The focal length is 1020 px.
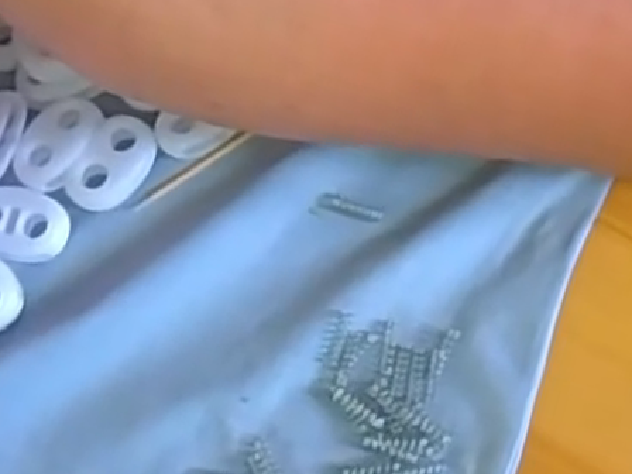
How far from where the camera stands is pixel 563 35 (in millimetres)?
164

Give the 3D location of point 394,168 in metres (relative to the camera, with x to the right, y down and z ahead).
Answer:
(0.017, -0.015, 0.224)

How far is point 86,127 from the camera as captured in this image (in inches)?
8.49

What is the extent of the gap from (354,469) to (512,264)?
55 millimetres

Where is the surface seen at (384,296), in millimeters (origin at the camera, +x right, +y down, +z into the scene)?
(14, 12, 212)

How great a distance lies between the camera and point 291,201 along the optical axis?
0.219m

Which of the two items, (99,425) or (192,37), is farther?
(99,425)

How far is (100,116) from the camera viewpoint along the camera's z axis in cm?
21.7

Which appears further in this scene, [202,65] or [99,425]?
[99,425]

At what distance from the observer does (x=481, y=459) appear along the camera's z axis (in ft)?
0.665

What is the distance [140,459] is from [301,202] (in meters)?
0.063

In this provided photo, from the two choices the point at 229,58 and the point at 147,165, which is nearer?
the point at 229,58

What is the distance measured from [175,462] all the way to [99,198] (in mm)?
57

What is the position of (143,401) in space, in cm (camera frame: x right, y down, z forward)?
(-3.5, 3.3, 20.5)

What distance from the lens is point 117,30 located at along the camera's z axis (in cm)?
16.0

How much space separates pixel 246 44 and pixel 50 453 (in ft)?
0.308

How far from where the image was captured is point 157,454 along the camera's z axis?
0.666 feet

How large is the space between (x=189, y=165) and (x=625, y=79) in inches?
3.71

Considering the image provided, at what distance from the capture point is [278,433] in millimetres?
206

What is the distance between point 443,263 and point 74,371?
79 millimetres

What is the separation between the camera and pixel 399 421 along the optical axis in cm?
20.5
